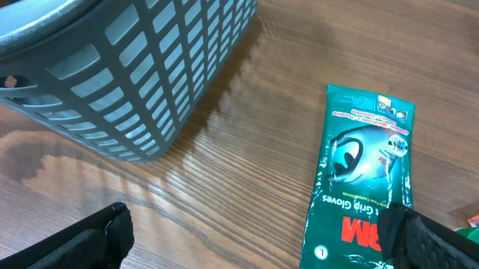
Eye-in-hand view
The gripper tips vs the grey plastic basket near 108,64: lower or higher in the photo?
Lower.
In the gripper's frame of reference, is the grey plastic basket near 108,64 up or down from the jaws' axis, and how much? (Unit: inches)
1.3 inches up.
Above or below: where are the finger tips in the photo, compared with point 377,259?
Above.
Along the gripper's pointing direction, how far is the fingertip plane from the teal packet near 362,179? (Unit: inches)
8.4 inches.
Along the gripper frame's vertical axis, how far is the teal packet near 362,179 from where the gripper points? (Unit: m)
0.153 meters down.
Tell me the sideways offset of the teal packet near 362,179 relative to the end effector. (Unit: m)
0.139 meters to the right.
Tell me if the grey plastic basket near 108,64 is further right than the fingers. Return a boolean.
False
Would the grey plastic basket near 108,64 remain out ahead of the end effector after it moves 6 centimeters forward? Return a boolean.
True
